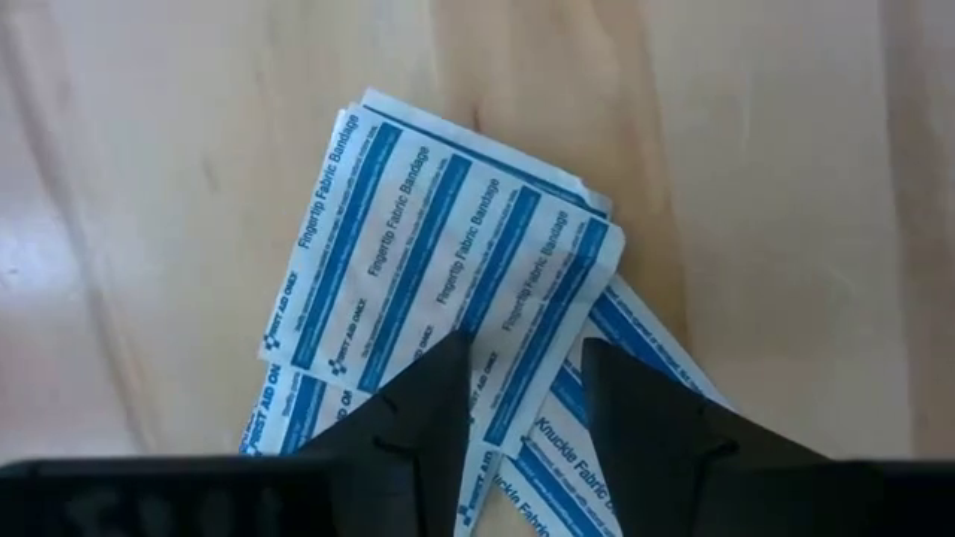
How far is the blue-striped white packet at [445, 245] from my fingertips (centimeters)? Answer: 3.1
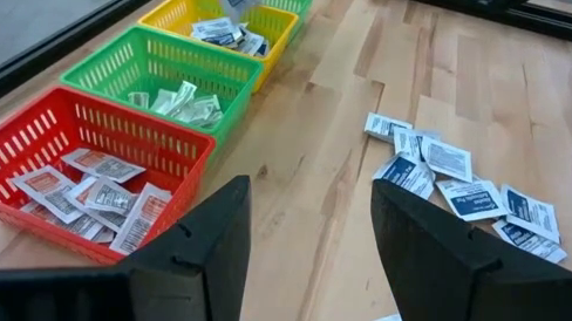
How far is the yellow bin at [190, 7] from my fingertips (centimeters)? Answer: 43.6
